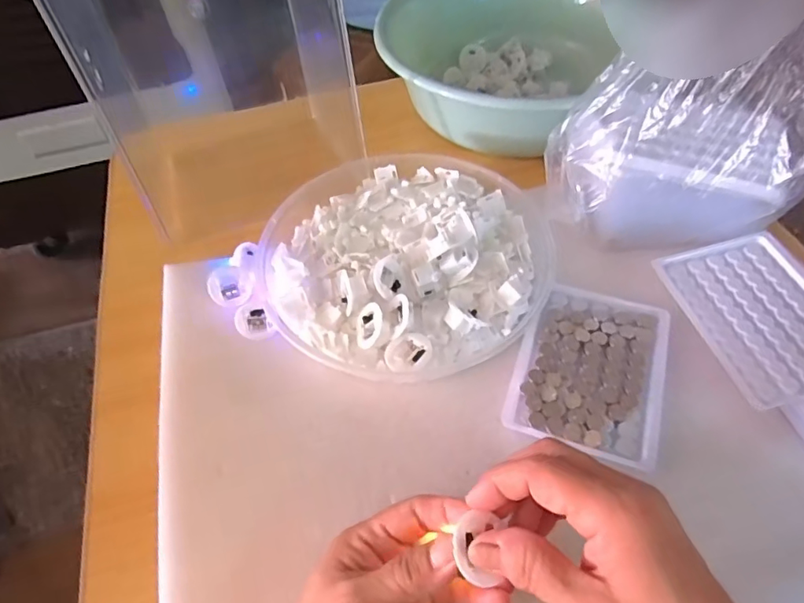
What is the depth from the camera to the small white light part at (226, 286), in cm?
42.8
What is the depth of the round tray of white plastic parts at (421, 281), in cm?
42.5
